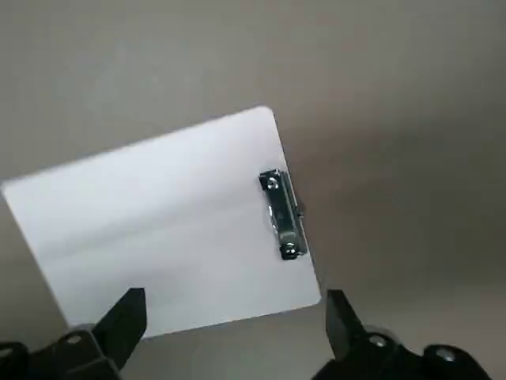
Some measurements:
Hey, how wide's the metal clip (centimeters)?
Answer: 2.9cm
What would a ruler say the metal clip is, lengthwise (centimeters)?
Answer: 9.6cm
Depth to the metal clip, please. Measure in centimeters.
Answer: 30.8cm
